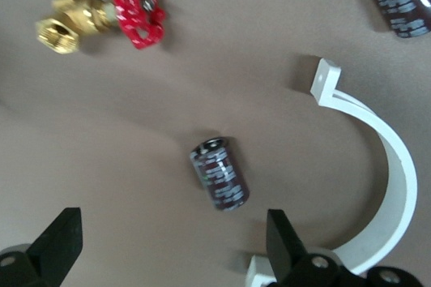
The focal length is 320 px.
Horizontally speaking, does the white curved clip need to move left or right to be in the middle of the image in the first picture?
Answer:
Left.
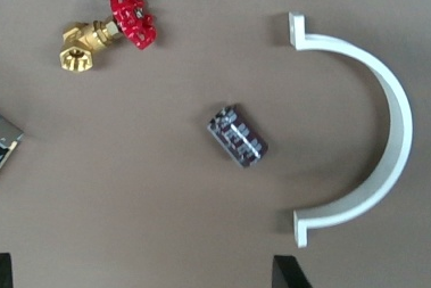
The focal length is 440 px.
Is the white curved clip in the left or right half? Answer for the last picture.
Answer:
Right.
